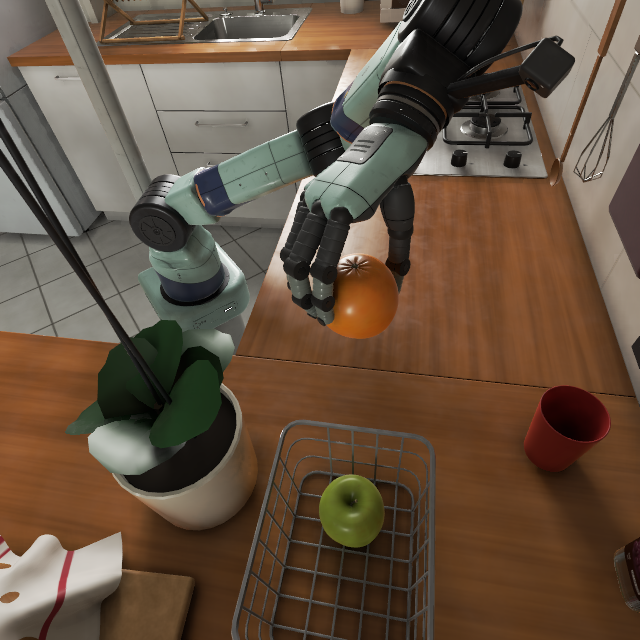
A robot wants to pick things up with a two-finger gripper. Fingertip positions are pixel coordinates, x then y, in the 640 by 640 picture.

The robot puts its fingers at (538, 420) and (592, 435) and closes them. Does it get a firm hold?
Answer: No

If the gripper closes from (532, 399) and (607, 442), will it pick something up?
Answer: Yes

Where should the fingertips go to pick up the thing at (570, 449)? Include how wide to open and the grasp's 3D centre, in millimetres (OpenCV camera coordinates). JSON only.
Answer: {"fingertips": [[529, 402], [604, 450]], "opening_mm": 90, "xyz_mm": [292, 126, 514]}

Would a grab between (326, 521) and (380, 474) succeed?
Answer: No

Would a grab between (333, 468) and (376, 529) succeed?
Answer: No

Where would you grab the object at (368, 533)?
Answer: [[312, 513], [391, 510]]

